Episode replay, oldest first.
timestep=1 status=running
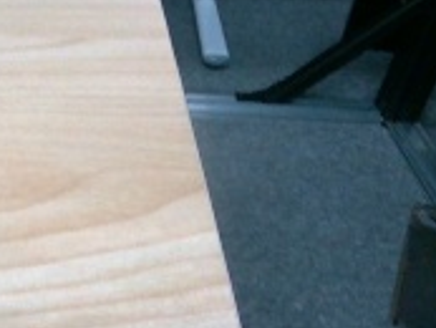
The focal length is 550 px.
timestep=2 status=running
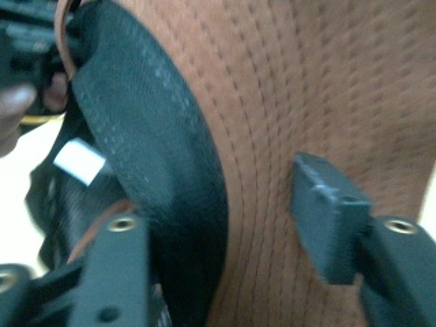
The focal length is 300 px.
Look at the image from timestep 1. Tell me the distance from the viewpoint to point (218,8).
about 1.81 meters
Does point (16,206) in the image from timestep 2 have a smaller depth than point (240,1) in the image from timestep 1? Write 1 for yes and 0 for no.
1
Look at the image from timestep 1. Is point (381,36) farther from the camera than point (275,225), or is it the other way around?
point (381,36)
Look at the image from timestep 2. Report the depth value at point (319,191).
about 0.08 meters
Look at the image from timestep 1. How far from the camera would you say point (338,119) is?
about 1.38 meters
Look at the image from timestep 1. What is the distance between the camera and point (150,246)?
about 0.16 meters
